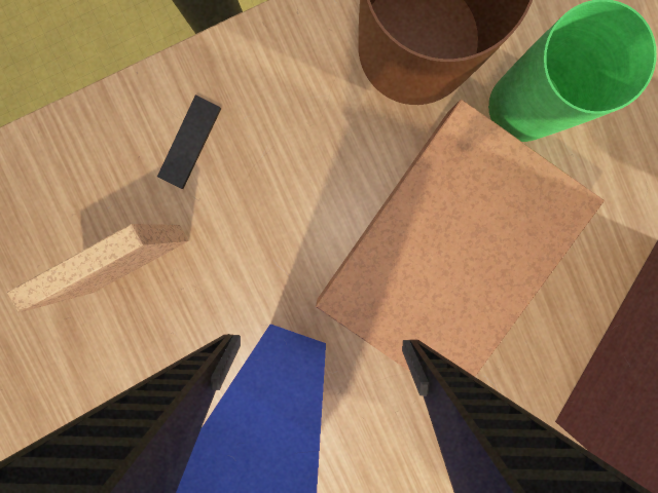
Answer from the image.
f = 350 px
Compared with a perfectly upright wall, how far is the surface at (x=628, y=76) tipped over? about 1°
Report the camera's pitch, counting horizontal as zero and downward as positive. about 87°
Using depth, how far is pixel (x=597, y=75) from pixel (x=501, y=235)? about 0.109 m
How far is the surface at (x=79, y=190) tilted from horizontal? about 0°
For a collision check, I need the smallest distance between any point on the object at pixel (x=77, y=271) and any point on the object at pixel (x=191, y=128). about 0.025 m
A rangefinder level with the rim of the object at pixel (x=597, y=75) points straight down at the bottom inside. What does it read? about 0.067 m
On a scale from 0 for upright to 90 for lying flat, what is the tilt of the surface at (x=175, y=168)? about 90°
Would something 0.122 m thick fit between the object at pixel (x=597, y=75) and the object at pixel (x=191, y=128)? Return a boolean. true
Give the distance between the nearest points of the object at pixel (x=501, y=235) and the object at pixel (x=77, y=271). about 0.100 m
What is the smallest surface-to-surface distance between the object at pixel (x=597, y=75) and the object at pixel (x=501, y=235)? about 0.008 m
